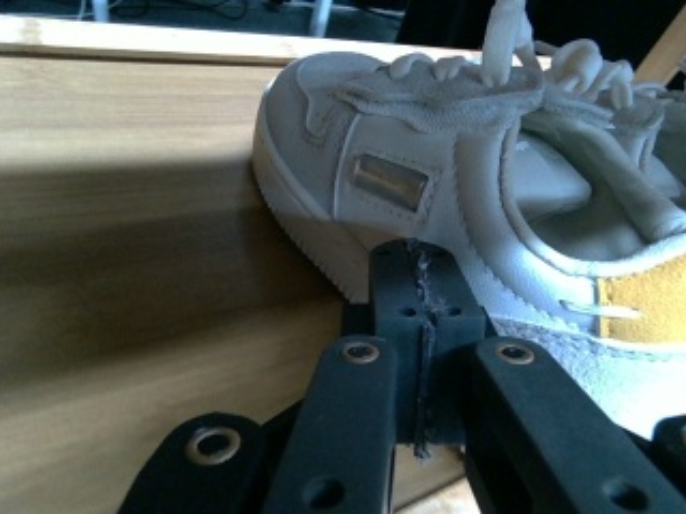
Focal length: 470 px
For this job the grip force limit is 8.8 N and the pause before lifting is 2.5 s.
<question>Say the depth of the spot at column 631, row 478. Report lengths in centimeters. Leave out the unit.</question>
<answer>4.7</answer>
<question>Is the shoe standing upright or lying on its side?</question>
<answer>The shoe is standing upright on its sole.</answer>
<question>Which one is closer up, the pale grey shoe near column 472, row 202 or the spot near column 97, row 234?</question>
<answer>pale grey shoe</answer>
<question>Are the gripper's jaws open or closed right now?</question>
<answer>The gripper is closed, with its two jaws pressed together.</answer>
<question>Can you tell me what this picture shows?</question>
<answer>A pale sneaker with a yellow-orange patch sits on a light wooden surface, with a black robot gripper in front of it.</answer>
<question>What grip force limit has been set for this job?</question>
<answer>The grip force limit is 8.8 N.</answer>
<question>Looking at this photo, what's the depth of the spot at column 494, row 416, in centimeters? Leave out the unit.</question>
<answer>6.5</answer>
